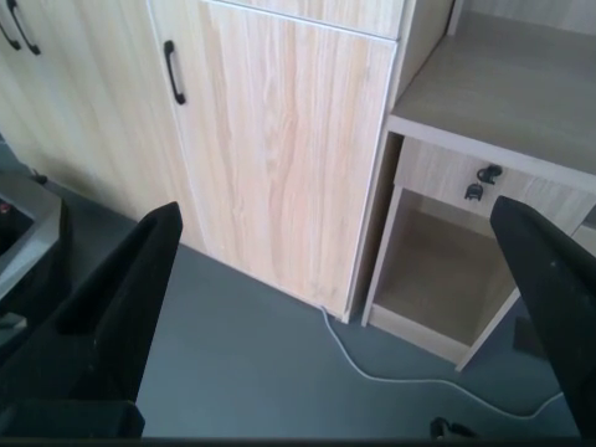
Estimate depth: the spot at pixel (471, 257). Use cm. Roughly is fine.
~106cm

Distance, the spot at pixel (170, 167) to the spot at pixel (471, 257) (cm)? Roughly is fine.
~78cm

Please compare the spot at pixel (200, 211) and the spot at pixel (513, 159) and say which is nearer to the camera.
the spot at pixel (513, 159)

